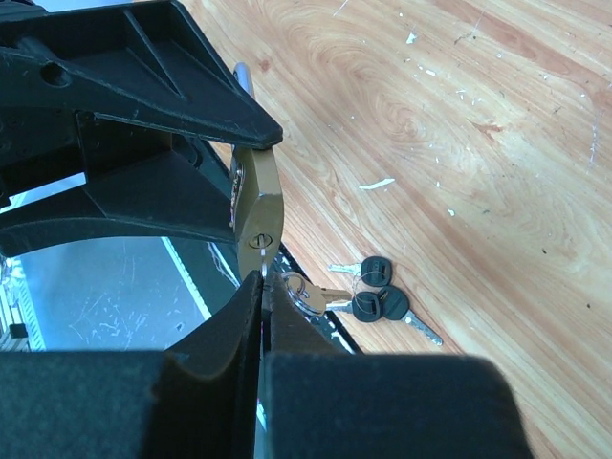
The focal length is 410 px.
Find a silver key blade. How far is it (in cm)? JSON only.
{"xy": [409, 319], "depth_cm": 33.9}
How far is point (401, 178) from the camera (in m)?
0.361
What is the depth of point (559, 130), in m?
0.295
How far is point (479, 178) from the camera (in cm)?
32.3
